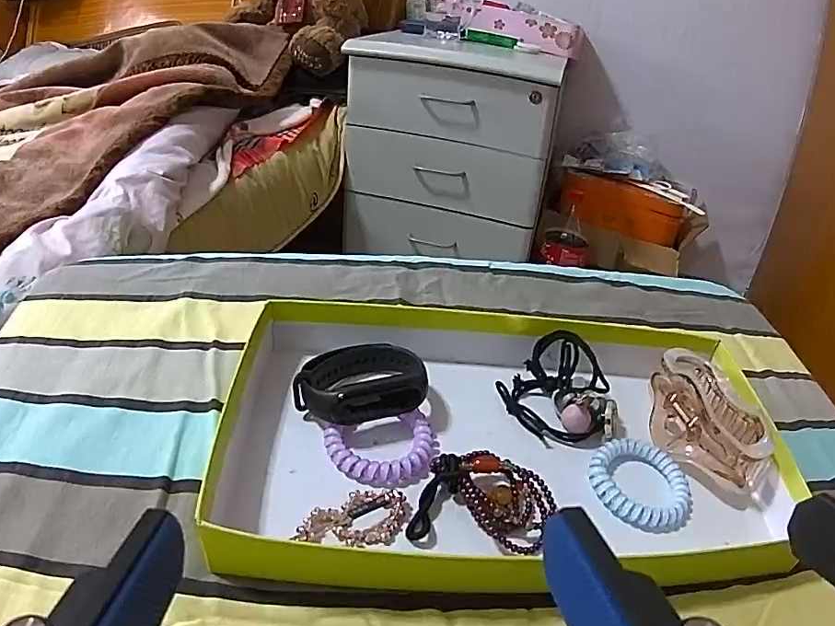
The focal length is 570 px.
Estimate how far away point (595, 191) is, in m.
1.122
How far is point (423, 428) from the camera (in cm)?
26.5
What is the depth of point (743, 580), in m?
0.207
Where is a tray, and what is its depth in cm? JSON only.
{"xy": [269, 472], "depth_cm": 25.1}
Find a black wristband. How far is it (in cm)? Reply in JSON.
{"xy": [330, 389], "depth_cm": 26.0}
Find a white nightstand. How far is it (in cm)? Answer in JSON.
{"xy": [448, 123], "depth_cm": 94.9}
